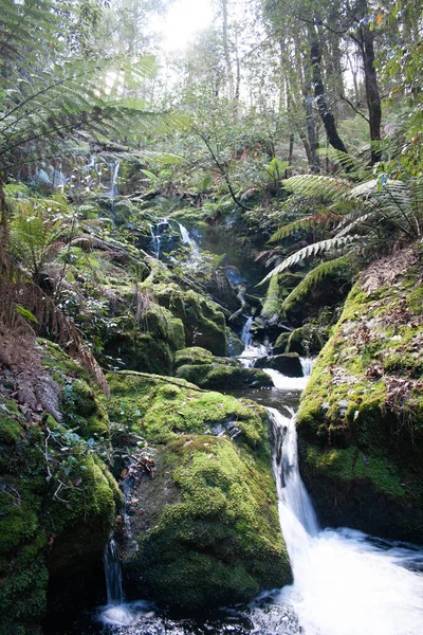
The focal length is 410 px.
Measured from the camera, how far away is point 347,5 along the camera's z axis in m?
7.97

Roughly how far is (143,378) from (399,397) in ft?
8.94

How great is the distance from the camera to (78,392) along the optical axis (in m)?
3.36

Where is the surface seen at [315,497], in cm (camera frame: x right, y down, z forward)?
(111, 192, 432)

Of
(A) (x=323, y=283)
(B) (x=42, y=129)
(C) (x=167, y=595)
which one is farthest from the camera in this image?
(A) (x=323, y=283)

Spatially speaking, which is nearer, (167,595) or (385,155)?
(167,595)

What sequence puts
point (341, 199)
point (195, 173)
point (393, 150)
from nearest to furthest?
point (393, 150) < point (341, 199) < point (195, 173)

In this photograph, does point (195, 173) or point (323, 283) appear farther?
point (195, 173)

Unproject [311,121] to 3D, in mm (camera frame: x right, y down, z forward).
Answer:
(2745, -5389, 11133)

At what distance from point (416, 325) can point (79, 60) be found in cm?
409

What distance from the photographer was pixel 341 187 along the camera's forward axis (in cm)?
688

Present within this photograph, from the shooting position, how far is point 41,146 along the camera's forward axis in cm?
246

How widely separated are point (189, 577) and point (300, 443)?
2073 mm

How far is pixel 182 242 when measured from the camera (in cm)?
1189

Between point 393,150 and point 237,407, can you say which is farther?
point 393,150

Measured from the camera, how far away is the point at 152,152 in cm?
292

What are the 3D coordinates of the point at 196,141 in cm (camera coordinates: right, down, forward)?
(-45, -518, 1192)

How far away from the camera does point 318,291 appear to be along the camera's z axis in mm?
10352

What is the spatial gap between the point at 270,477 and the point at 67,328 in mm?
2470

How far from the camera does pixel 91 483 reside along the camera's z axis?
8.61 feet

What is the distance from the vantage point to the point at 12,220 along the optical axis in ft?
13.3

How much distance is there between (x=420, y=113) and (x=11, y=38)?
3.03m

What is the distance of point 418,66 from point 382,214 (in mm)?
3058
